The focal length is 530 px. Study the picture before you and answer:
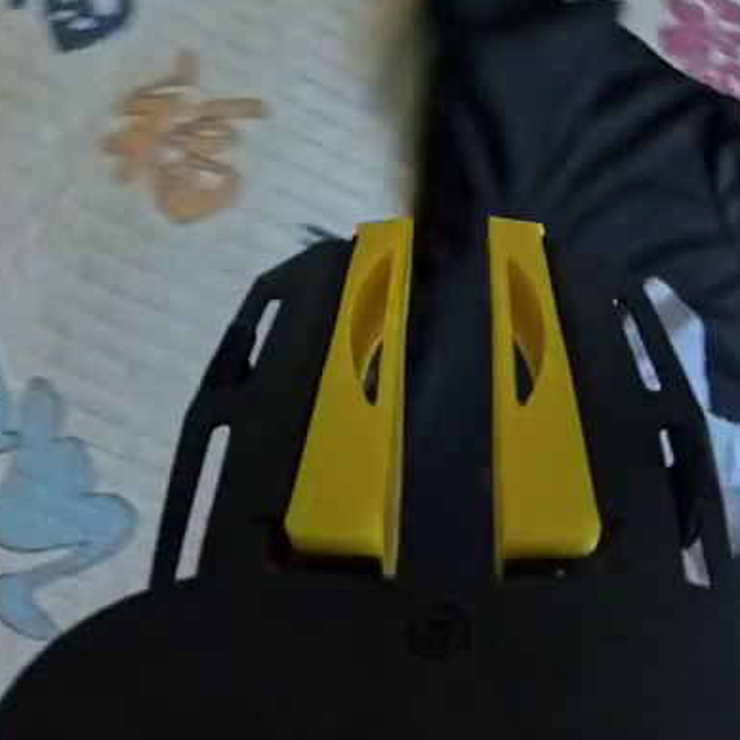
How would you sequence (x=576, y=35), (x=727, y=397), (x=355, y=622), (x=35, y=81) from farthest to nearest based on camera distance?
(x=727, y=397) → (x=576, y=35) → (x=35, y=81) → (x=355, y=622)

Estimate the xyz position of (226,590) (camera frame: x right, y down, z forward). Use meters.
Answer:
(-0.017, 0.026, 0.061)

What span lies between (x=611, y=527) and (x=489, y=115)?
0.225 metres

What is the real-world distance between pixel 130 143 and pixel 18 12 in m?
0.086

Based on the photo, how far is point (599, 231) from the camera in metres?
0.272

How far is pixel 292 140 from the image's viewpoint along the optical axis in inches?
8.55

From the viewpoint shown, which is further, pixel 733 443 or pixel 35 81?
pixel 733 443

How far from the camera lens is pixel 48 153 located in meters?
0.193

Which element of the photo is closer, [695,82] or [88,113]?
[88,113]

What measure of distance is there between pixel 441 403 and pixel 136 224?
15.6 centimetres

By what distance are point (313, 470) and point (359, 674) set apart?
3.0 centimetres

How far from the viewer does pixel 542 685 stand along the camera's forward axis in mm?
50

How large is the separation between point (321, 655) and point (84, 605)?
0.741ft

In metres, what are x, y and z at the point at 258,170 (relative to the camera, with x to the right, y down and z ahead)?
(-0.049, -0.082, 0.216)

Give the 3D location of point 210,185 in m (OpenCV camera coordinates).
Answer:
(-0.069, -0.073, 0.212)

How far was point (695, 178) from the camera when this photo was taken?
289 millimetres

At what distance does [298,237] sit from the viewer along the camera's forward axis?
0.225m

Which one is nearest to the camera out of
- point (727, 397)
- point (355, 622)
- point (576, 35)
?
point (355, 622)

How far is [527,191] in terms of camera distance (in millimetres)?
254

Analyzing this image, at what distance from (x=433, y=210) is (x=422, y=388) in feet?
0.270

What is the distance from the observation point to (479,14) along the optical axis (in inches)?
8.87

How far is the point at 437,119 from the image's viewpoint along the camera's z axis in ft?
0.767

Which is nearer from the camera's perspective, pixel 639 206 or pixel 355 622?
pixel 355 622
